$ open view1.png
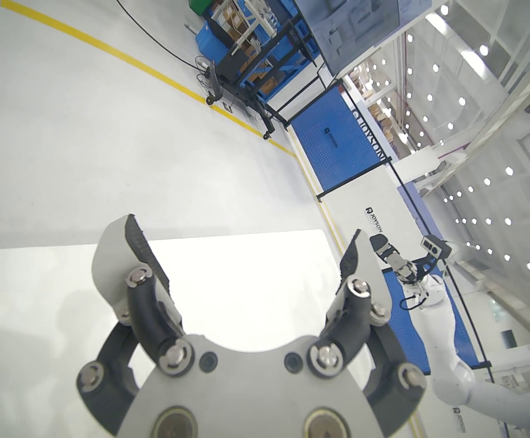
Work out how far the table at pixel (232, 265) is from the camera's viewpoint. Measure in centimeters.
38.3
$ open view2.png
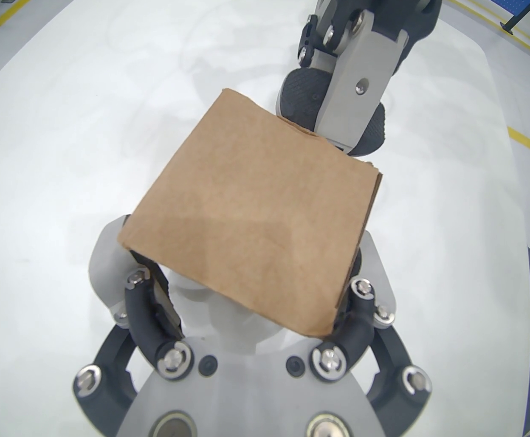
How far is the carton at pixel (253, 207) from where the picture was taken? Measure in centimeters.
7.6
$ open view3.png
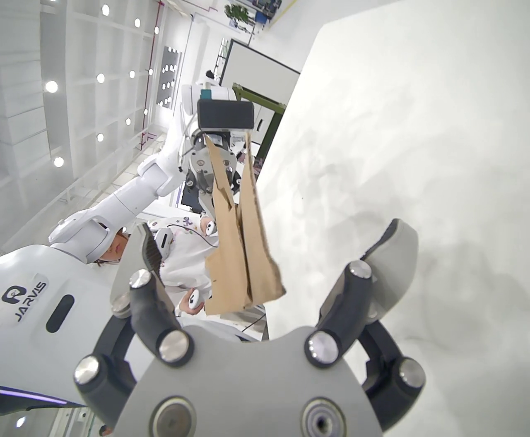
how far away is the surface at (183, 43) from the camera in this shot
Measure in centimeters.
552.2
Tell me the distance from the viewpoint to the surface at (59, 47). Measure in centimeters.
329.1
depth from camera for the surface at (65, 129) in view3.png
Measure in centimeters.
395.4
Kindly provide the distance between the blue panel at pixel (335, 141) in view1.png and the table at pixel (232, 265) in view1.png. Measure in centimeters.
345.1
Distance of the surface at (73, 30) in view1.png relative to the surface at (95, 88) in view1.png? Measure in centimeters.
47.9
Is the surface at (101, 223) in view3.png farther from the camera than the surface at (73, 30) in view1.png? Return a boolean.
False
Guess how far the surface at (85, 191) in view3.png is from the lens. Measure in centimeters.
486.5
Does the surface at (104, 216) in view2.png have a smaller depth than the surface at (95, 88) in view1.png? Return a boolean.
True
